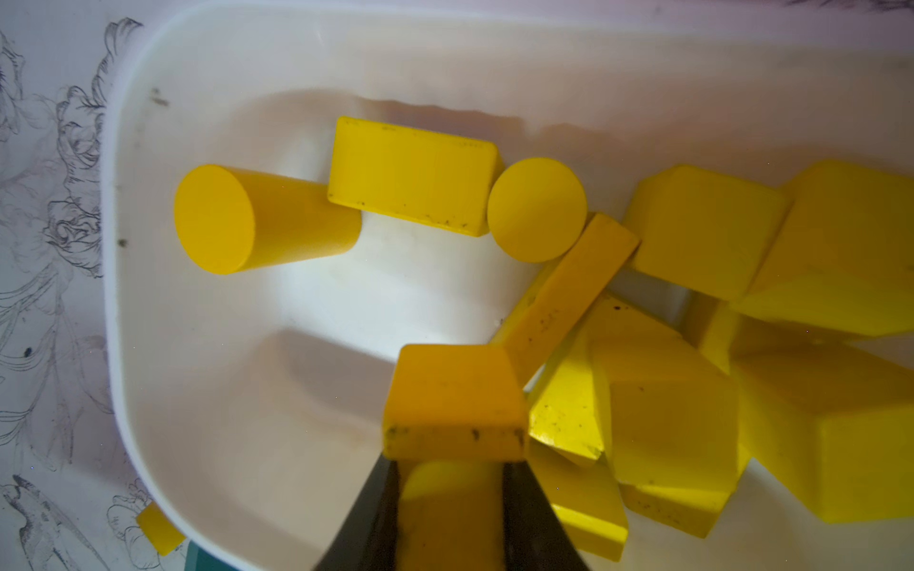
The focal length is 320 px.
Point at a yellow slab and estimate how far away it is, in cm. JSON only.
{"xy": [455, 411], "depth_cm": 7.5}
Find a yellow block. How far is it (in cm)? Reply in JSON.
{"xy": [414, 175], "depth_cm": 10.7}
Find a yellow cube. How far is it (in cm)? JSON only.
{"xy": [826, 401], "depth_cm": 8.0}
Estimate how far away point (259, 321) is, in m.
0.153
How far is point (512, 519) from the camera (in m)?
0.073
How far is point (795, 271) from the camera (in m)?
0.078
